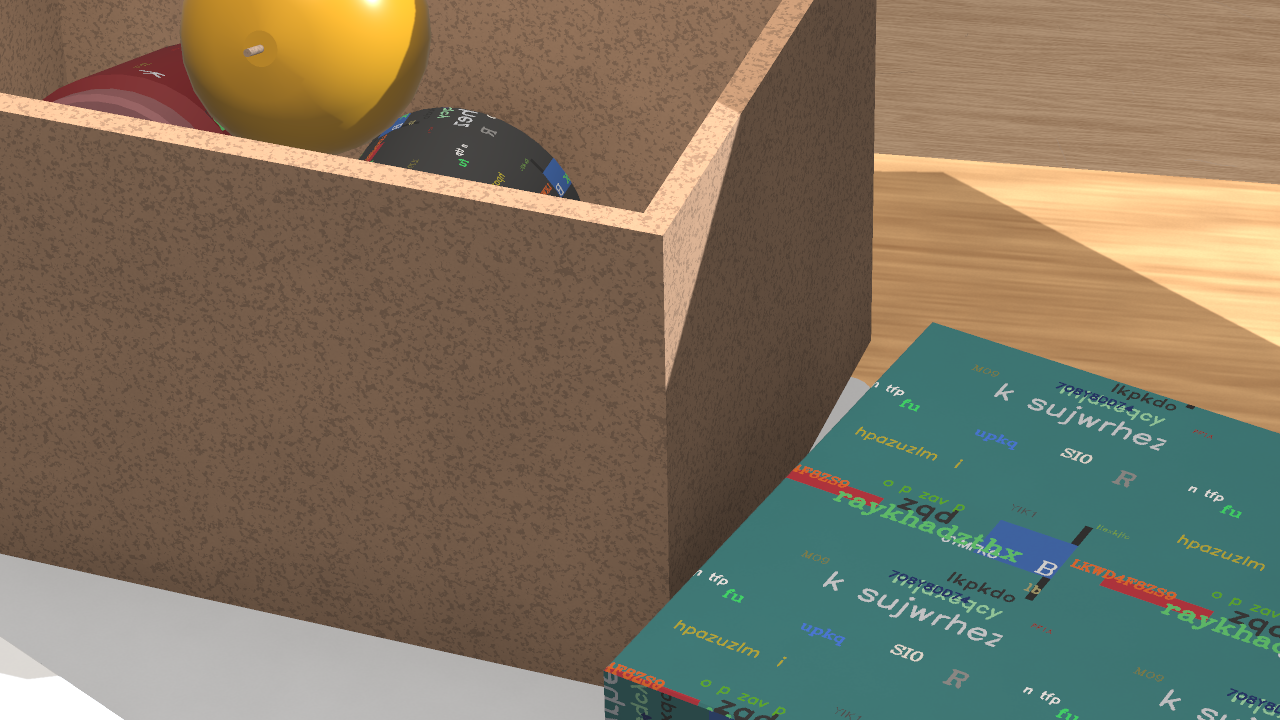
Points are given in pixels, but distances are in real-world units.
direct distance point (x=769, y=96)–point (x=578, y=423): 0.12 metres
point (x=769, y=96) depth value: 1.31 metres
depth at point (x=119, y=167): 1.29 metres
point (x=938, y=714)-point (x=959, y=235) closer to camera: point (x=938, y=714)
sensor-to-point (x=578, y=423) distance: 1.28 metres
